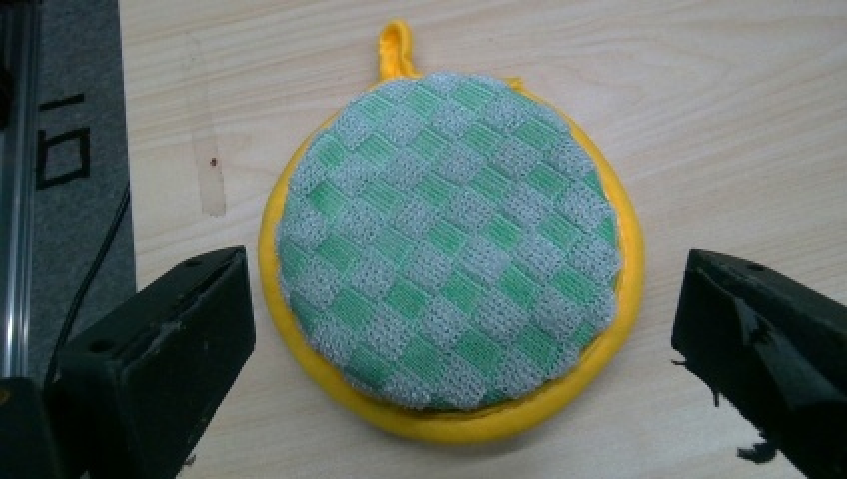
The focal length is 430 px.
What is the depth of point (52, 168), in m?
0.91
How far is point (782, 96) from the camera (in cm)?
16.6
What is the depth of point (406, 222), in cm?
12.7
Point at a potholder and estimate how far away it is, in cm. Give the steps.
Pixel: (450, 248)
Edge pixels: (346, 404), (556, 113)
Size in the image = √((556 - 346)² + (404 - 113)²) = 359 px
True size ≈ 11.0 cm
Depth = focal length · true size / size in the image = 430 · 11.0 / 359 = 13.2 cm
